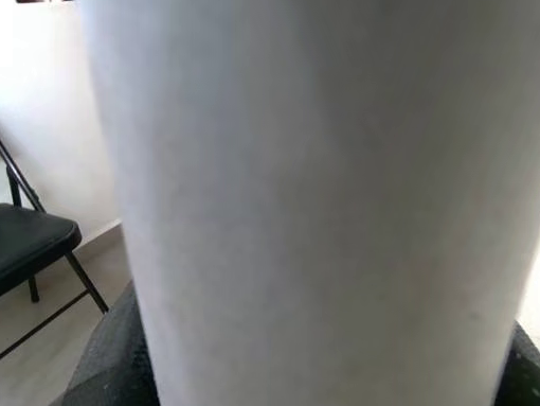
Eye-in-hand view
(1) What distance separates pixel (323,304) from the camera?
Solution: ~5.4 cm
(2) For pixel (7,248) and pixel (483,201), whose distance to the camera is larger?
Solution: Pixel (7,248)
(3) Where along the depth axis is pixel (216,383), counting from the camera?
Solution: ~6.2 cm
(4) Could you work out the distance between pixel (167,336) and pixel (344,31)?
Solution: ~4.7 cm
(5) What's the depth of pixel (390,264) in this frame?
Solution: ~5.2 cm
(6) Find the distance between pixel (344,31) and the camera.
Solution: ~4.2 cm
